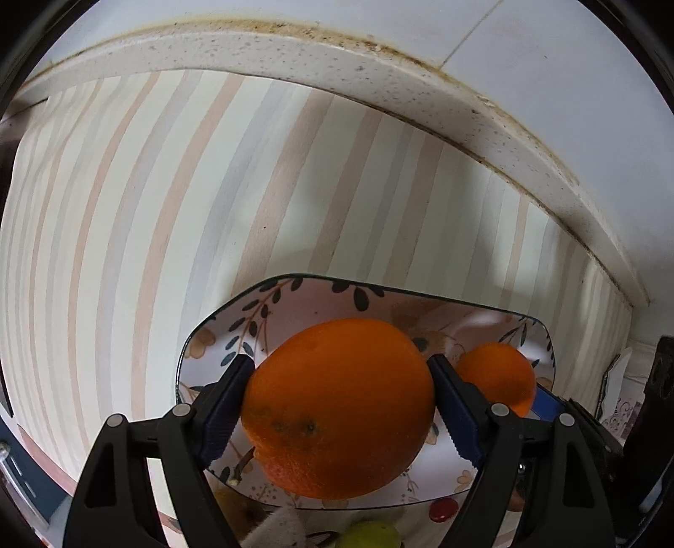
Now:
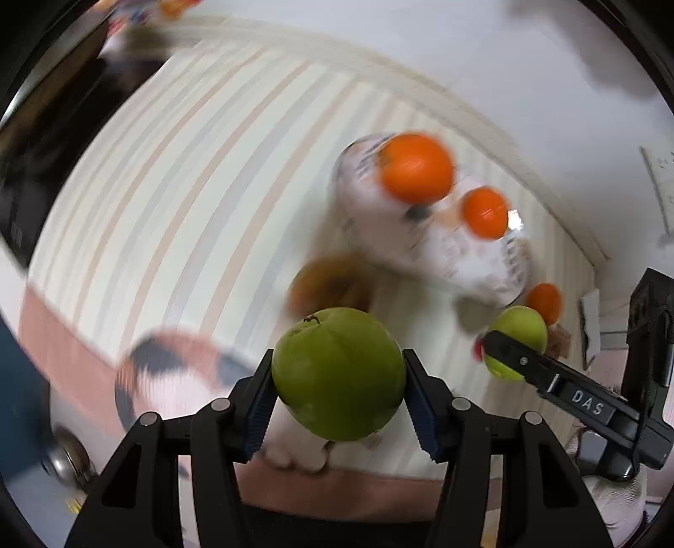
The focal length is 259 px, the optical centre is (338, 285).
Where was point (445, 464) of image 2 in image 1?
out of view
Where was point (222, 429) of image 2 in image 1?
on the gripper
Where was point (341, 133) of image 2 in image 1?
[206, 263]
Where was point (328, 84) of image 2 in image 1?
[185, 117]
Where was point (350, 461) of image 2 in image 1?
out of view
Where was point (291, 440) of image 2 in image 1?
out of view
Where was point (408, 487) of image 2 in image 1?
out of view
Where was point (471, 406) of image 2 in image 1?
on the gripper
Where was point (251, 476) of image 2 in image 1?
out of view
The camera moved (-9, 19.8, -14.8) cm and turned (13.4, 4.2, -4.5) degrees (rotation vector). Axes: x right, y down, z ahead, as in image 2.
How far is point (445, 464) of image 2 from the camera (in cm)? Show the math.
Match in image 1: out of view, so can't triangulate
Depth by eye: about 24.8 cm
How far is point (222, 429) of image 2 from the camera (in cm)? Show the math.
Match in image 1: it moves with the camera, so can't triangulate
Depth by eye: about 6.9 cm
